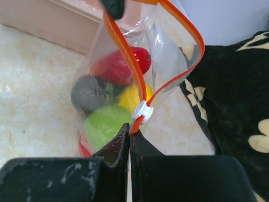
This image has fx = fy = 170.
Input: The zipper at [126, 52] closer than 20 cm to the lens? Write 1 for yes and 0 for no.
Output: 1
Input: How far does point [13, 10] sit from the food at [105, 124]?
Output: Approx. 27.6 cm
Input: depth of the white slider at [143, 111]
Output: Approx. 11.3 cm
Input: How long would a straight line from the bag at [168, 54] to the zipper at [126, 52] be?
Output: Approx. 14.8 cm
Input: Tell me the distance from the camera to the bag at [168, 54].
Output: Approx. 26.2 cm
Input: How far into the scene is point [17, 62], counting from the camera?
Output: Approx. 32.4 cm
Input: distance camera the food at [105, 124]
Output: Approx. 19.1 cm
